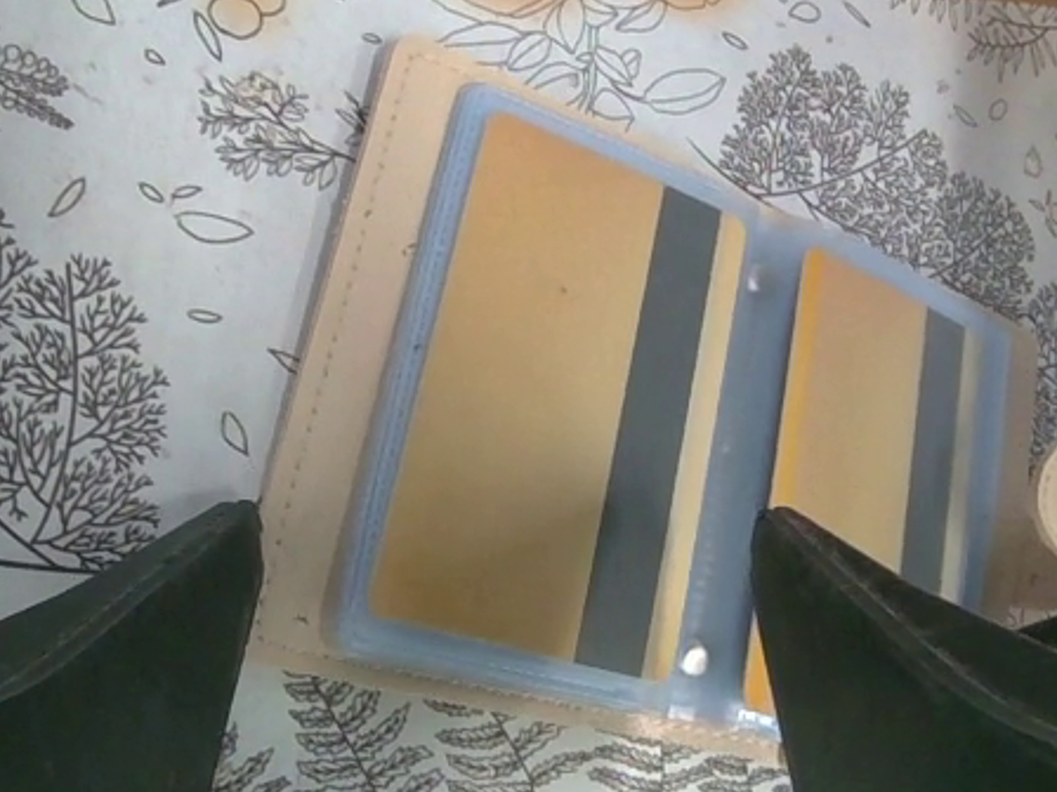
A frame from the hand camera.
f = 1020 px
The gold card @ (543, 510) and the card holder @ (675, 366) are 3.7 cm apart.
Lengthwise, the gold card @ (543, 510) comes in at around 8.5 cm.
The z-distance from the camera to the card holder is 18.1 cm.
